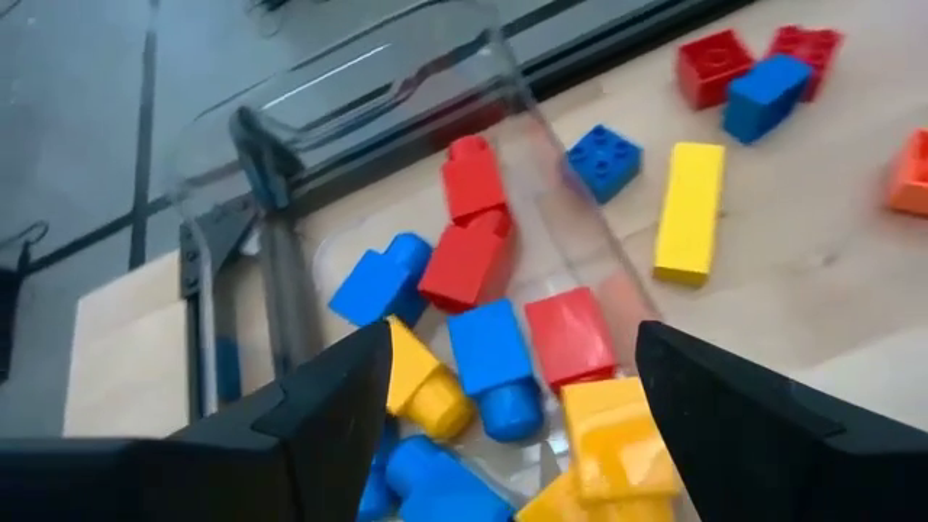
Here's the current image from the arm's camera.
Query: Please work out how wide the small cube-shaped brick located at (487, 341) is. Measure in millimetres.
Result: 31 millimetres.
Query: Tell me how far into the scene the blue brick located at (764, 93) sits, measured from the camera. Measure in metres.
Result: 0.232 metres.
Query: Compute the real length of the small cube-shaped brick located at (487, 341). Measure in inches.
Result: 2.4 inches.
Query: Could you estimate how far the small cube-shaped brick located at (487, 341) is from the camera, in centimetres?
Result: 21.4 centimetres.
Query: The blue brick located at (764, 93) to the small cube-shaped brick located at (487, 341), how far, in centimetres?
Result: 18.5 centimetres.
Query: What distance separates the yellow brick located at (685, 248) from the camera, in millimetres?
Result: 228 millimetres.
